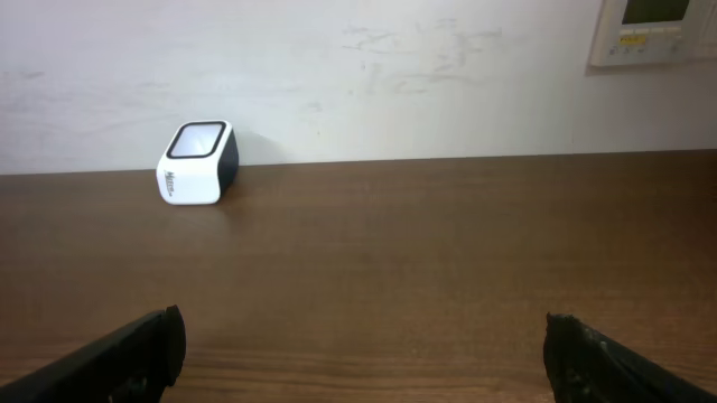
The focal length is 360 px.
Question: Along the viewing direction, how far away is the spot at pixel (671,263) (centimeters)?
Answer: 36.2

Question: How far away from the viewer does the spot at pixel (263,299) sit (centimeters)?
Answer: 35.1

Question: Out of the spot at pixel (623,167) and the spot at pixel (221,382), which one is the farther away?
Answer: spot at pixel (623,167)

